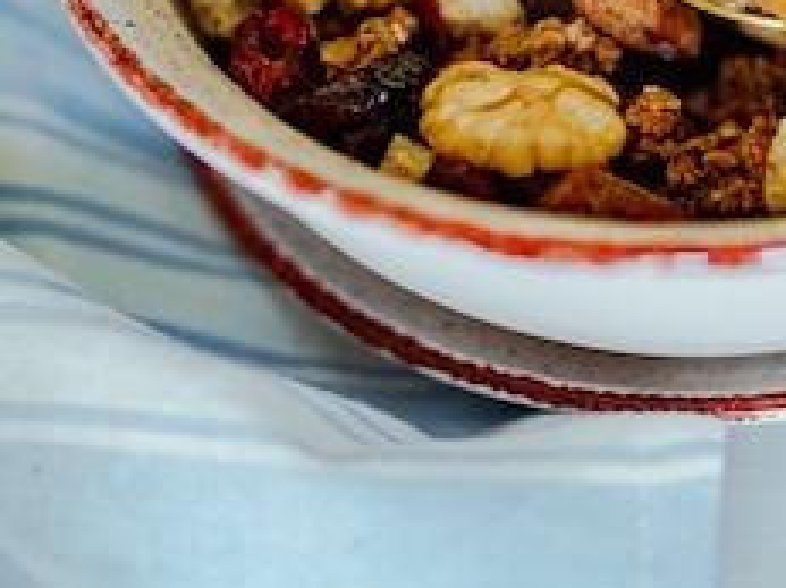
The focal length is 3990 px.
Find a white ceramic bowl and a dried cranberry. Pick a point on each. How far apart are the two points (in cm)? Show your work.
White ceramic bowl: pixel (723, 253), depth ≈ 46.9 cm
Dried cranberry: pixel (365, 103), depth ≈ 50.9 cm
Gap across the image ≈ 4.7 cm
Depth gap = 50.9 - 46.9 = 4.0 cm
Straight-line distance = sqrt(gap across the image^2 + depth gap^2) = sqrt(4.7^2 + 4.0^2) = 6.2 cm
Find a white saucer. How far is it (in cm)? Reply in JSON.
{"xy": [702, 382], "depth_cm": 51.2}
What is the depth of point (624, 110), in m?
0.51
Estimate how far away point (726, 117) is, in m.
0.52
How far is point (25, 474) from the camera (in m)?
0.49
